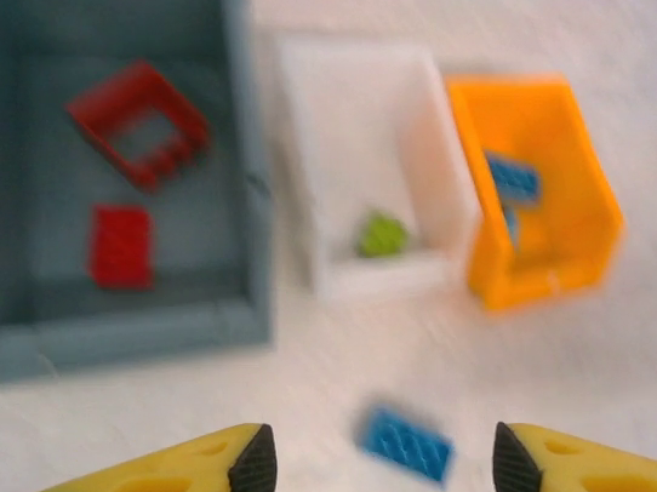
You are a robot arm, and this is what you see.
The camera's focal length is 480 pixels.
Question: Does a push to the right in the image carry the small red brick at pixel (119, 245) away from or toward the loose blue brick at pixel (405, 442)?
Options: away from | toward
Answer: toward

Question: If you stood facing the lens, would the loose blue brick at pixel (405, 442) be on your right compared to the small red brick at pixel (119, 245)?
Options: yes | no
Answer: no

